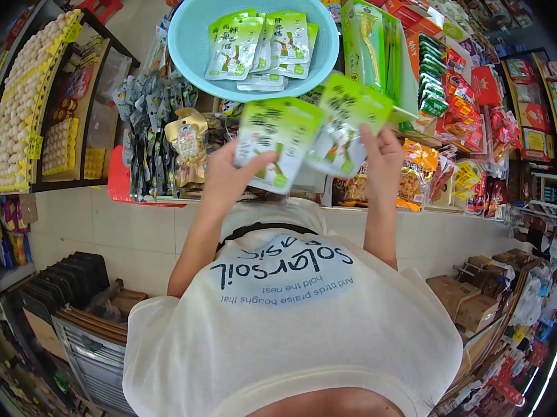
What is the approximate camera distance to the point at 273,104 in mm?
254

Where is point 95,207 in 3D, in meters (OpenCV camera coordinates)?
(-1.523, -0.030, 1.306)

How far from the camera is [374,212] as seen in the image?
31.4cm

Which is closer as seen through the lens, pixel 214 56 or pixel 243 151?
pixel 243 151

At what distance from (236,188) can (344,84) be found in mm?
215

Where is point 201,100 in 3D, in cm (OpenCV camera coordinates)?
(-21.5, -30.8, 52.6)

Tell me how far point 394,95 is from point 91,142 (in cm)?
155.3

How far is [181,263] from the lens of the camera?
0.330 metres

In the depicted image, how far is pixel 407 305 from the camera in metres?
0.195

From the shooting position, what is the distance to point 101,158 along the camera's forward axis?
3.604 ft

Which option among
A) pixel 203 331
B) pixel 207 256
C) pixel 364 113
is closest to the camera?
pixel 203 331

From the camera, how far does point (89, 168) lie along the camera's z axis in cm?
109.0

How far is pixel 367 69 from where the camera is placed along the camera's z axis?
0.342m

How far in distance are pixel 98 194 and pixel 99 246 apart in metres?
0.447

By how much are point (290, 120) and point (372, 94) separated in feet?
0.415

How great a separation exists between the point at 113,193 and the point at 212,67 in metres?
0.900

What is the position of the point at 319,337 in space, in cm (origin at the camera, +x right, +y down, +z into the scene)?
(3.7, 11.4, 16.3)

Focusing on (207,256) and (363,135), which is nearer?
(363,135)

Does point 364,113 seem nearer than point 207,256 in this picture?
Yes

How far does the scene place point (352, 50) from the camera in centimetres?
33.3

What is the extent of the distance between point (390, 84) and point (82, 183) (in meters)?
1.497

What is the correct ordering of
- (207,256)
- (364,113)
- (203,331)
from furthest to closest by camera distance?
(207,256)
(364,113)
(203,331)

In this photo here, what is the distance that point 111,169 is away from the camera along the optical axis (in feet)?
2.837
